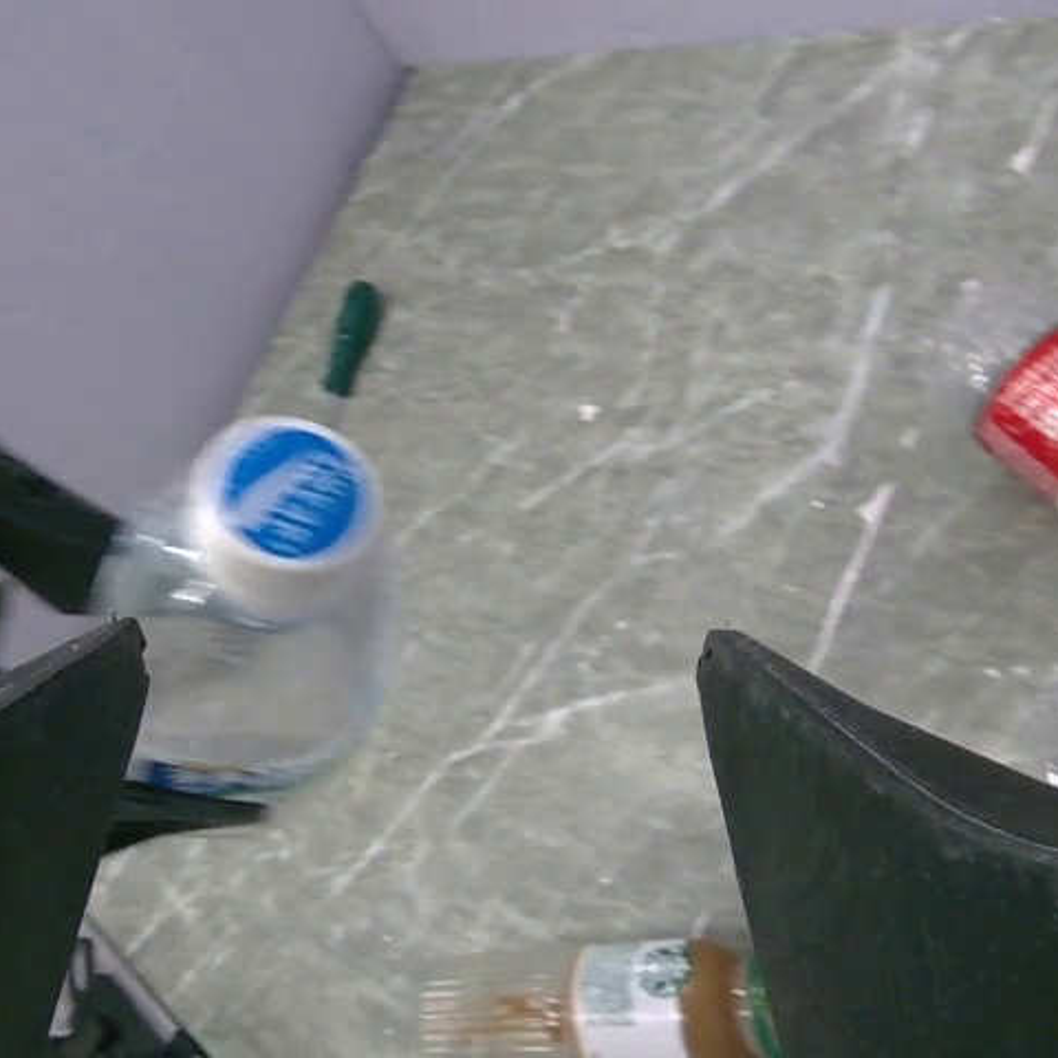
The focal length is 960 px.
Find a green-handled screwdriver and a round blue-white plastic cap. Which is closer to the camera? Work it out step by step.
Green-handled screwdriver: at (362, 314), depth ≈ 69.6 cm
Round blue-white plastic cap: at (283, 483), depth ≈ 15.5 cm
Depths: 15.5 < 69.6
Closer: round blue-white plastic cap
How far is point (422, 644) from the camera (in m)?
0.575
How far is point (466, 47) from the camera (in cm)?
76.6
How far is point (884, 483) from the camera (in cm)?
45.0
